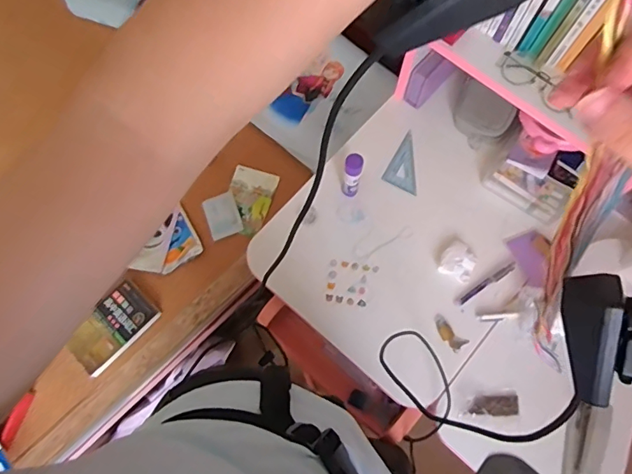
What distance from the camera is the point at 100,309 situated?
986 mm

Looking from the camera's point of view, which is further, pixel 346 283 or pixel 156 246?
pixel 156 246

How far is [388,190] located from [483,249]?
0.642ft

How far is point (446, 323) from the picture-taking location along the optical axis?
814 millimetres

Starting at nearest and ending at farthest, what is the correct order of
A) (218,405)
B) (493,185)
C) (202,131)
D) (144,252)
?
(202,131) < (218,405) < (493,185) < (144,252)

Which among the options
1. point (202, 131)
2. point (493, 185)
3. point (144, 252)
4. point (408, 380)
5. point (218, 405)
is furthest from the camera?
point (144, 252)

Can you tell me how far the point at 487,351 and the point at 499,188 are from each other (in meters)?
0.286

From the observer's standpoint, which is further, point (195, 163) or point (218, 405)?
point (218, 405)

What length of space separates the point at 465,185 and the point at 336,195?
23.4 centimetres

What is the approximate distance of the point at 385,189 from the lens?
0.892 metres

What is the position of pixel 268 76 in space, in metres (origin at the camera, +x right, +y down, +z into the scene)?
(-0.024, -0.079, 0.242)

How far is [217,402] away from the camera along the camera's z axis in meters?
0.466

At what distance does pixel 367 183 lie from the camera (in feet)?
2.933

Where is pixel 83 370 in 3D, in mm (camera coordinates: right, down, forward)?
(-451, 259, 954)

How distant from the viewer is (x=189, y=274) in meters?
1.022

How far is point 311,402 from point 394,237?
17.33 inches

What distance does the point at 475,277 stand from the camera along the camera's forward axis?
839 millimetres

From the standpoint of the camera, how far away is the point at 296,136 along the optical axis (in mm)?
1067

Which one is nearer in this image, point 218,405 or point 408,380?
point 218,405

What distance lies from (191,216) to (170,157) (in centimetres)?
82.4

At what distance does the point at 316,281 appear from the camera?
0.843 m

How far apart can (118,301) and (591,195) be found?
0.912 m

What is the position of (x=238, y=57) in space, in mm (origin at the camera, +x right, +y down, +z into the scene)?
(-37, -85, 230)
